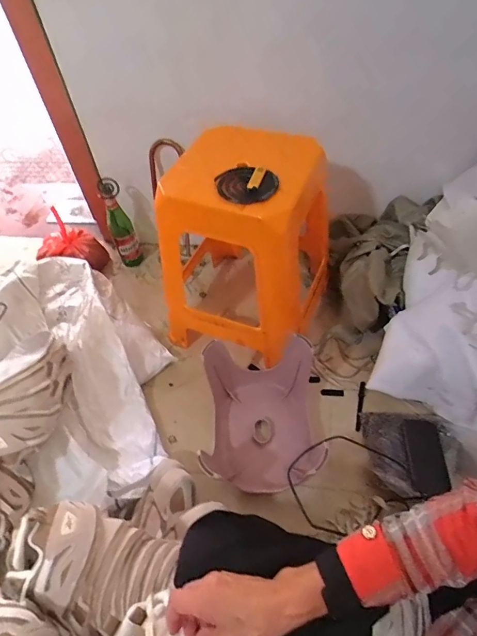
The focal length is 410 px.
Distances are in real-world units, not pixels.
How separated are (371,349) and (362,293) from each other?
17.7 cm

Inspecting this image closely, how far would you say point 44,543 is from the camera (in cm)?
57.0

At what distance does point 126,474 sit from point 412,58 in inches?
40.51

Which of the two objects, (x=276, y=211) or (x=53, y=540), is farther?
(x=276, y=211)

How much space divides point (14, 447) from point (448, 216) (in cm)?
118.3

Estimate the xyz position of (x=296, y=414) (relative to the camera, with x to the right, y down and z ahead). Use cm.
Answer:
(14.6, 24.5, 103.8)

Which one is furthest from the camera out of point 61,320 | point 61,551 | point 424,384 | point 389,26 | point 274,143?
point 61,320

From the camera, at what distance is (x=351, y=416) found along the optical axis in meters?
1.021

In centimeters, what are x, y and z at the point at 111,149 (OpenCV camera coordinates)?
(-37.2, -49.2, 119.6)

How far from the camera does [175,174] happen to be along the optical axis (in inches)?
33.02

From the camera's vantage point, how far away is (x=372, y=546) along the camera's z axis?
38.4 centimetres

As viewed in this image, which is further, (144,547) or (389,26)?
(389,26)

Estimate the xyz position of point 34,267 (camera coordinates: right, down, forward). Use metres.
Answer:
(-0.596, -0.148, 1.194)

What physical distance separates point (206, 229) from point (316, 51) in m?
0.543

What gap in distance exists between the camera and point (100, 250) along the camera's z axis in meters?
1.391

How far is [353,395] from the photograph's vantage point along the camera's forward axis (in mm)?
1055

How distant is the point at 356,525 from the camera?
33.50 inches

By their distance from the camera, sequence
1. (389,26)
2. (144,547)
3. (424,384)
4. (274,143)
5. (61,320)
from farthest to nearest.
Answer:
(61,320) > (424,384) > (274,143) > (389,26) > (144,547)

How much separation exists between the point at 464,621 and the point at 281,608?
0.181m

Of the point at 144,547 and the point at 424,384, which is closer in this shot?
the point at 144,547

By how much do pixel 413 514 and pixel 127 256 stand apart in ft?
3.887

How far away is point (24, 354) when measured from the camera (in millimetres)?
1044

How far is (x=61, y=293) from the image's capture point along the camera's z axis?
47.90 inches
